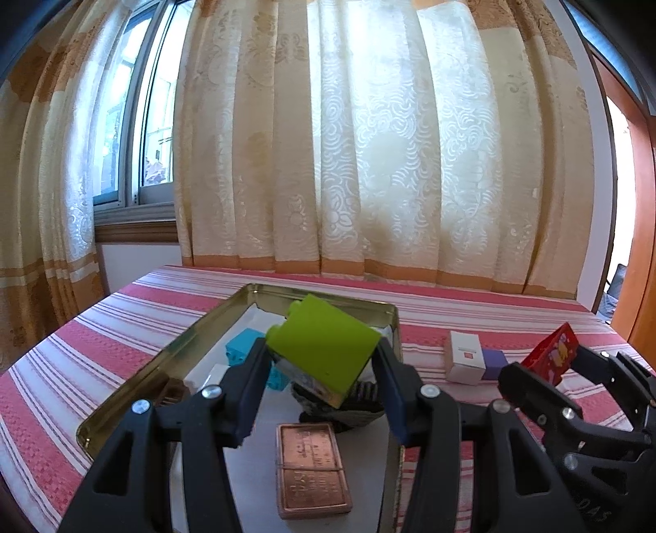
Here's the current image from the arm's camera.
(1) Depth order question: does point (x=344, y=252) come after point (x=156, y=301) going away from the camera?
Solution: yes
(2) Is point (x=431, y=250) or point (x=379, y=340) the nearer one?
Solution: point (x=379, y=340)
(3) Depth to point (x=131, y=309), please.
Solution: 32.9 cm
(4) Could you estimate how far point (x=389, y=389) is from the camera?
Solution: 8.5 cm
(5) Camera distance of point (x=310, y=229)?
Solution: 48.3 cm
